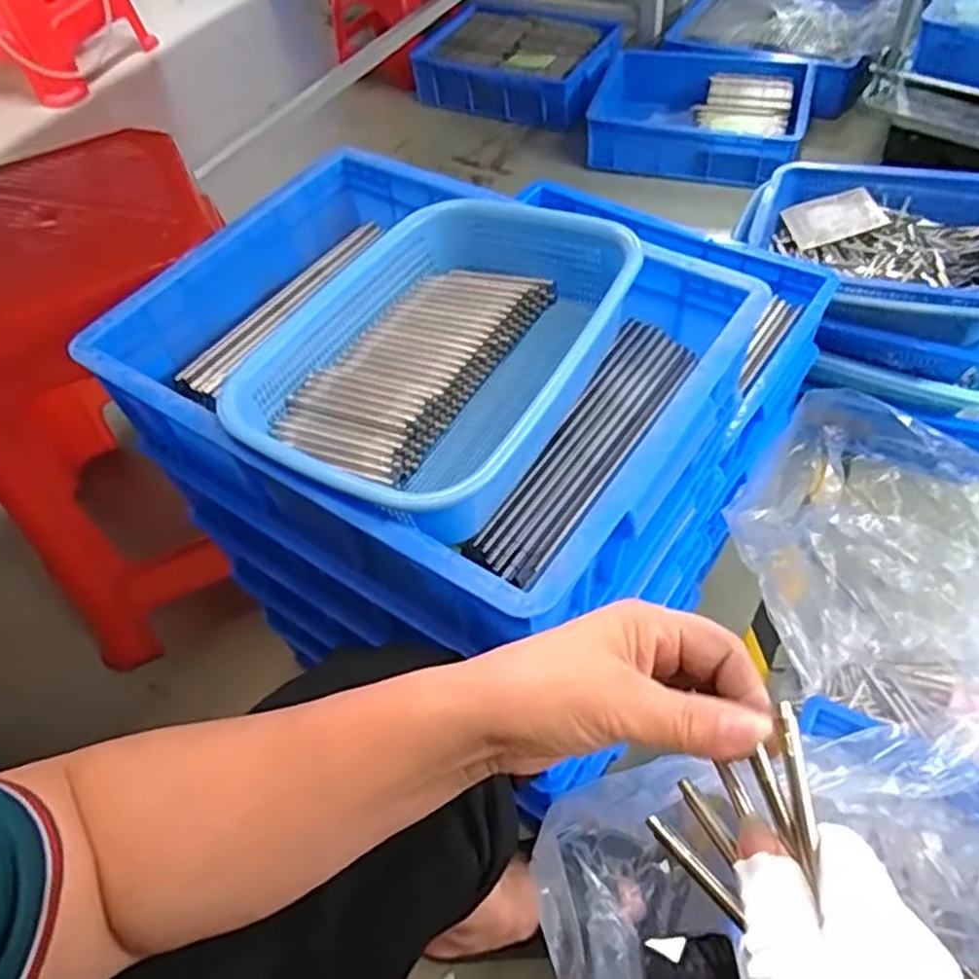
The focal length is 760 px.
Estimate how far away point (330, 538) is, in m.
0.500
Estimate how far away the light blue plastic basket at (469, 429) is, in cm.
53.6
